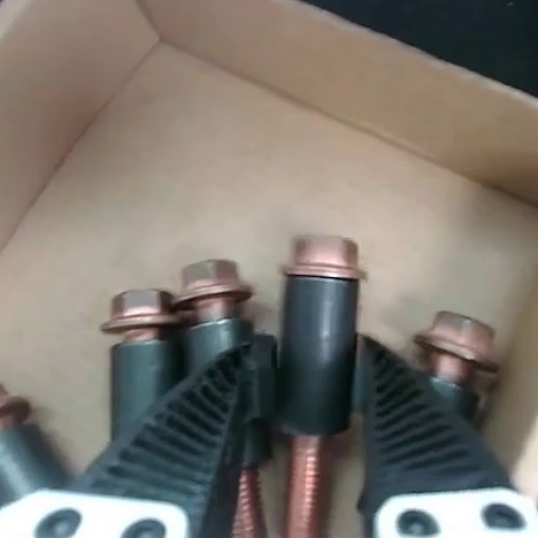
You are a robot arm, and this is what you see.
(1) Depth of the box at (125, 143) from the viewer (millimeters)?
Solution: About 178 mm.
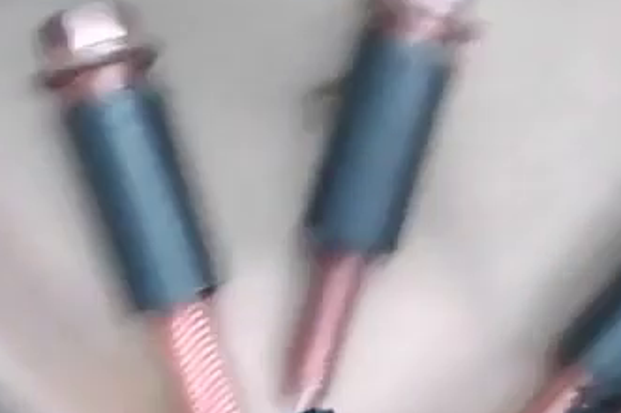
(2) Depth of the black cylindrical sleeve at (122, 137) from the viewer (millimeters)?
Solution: About 155 mm.
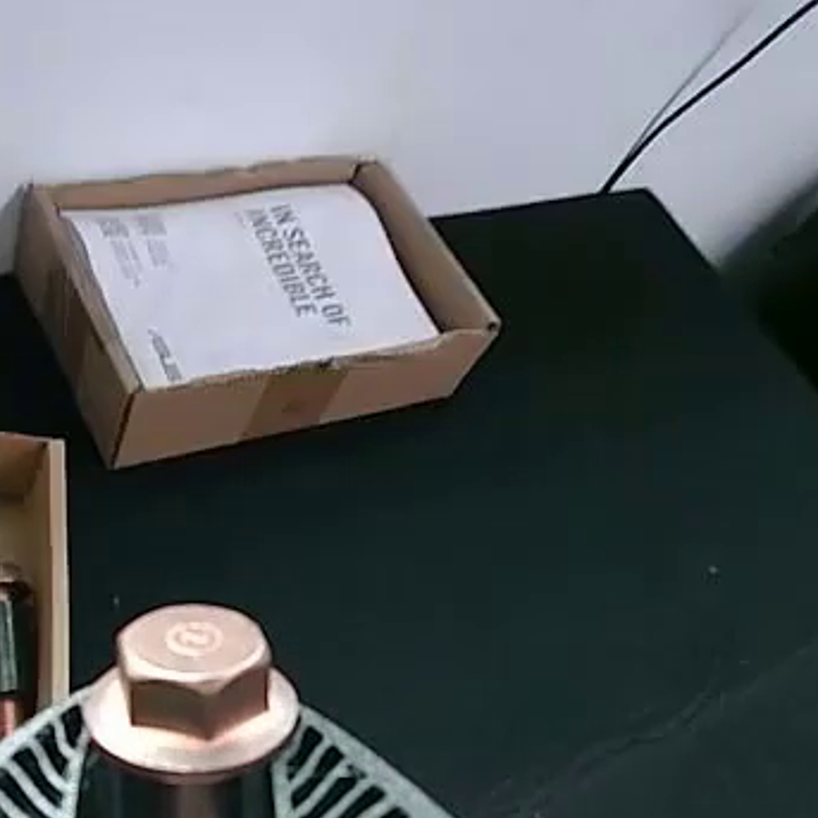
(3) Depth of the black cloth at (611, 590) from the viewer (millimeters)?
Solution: About 527 mm.
